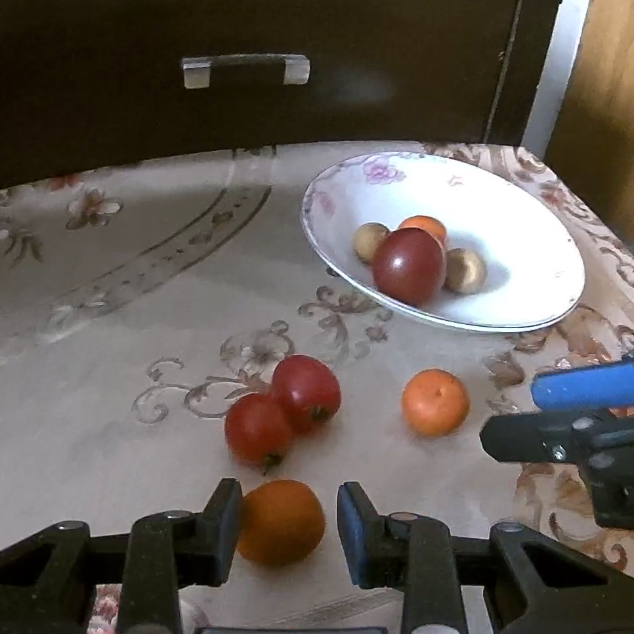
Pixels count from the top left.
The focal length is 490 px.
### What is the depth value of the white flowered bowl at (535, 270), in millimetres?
Approx. 271 millimetres

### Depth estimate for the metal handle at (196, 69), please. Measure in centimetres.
Approx. 26.4 centimetres

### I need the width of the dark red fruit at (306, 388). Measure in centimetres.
Approx. 2.5 centimetres

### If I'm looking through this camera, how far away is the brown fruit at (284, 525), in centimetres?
Approx. 13.2 centimetres

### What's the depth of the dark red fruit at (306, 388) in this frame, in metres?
Approx. 0.196 metres

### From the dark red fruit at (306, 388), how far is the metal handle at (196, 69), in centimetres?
Approx. 22.3 centimetres

